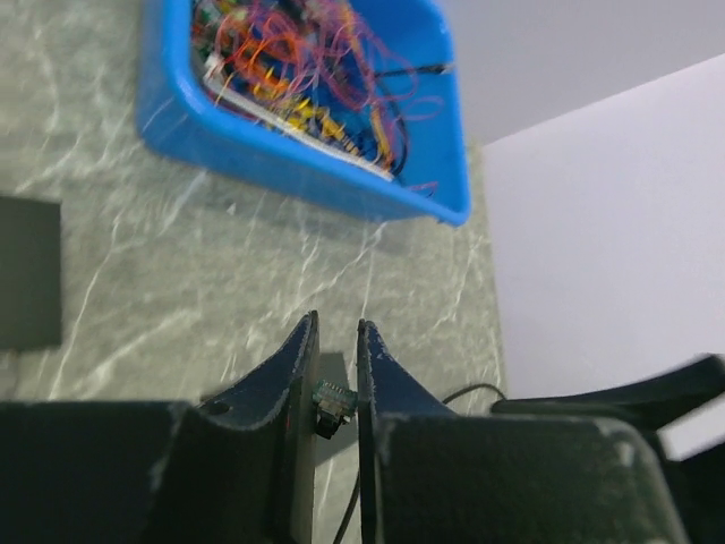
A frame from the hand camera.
Quick check: how far is the spot at pixel 192,94 from the spot at pixel 120,280?
(A) 15.9 cm (B) 4.5 cm (C) 8.5 cm (D) 29.7 cm
(A)

Give me the direct distance from the spot at pixel 666,365 to the spot at pixel 691,264.
(A) 10.6 cm (B) 16.4 cm
(B)

Find the difference in distance from the camera, the spot at pixel 120,280 versus the spot at pixel 192,94.
(A) 4.5 cm (B) 9.7 cm (C) 6.6 cm (D) 3.1 cm
(C)

Range to the spot at pixel 204,207?
(A) 41.4 cm (B) 72.9 cm (C) 128.2 cm (D) 225.6 cm
(A)

How much distance separates the camera from the spot at pixel 691,264?
(A) 69.2 cm (B) 143.2 cm (C) 33.4 cm (D) 16.1 cm
(A)

How far back from the lens is the spot at pixel 155,314?
(A) 12.6 cm (B) 36.3 cm (C) 21.4 cm (D) 7.4 cm
(B)

camera to the spot at pixel 440,139 distance pls
(A) 57.9 cm (B) 28.4 cm
(A)

